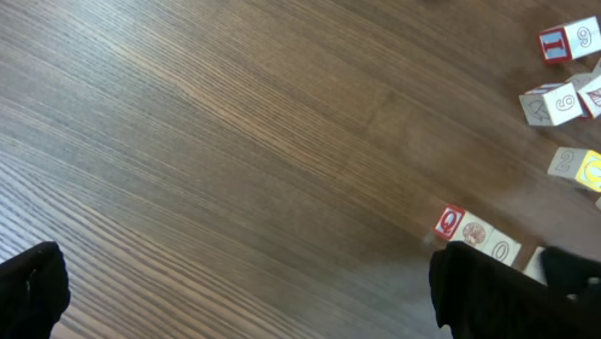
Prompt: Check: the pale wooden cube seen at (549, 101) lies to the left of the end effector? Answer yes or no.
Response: No

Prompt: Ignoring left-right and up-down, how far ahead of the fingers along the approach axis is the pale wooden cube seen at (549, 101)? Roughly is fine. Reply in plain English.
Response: Along where the gripper points, the separation between its tips and the pale wooden cube seen at (549, 101) is 9 inches.

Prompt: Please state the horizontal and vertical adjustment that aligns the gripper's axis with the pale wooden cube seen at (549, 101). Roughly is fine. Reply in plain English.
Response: To line the gripper up with the pale wooden cube seen at (549, 101) in its own frame, it should move 10 inches right and 2 inches down.

